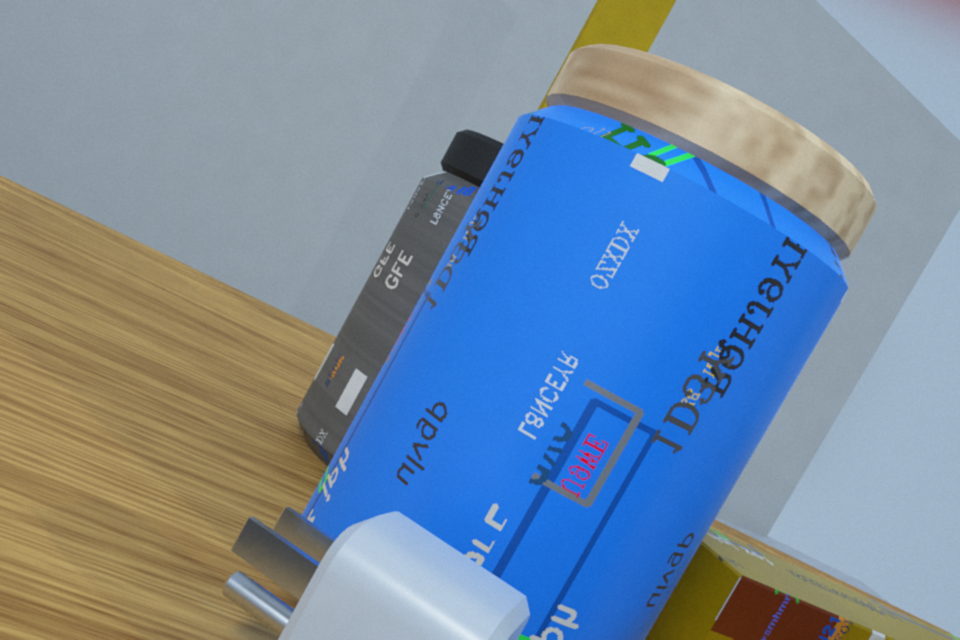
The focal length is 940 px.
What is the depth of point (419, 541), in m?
0.152
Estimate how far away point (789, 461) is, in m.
5.446
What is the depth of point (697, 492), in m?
0.189
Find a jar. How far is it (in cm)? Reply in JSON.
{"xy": [606, 340], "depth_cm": 17.7}
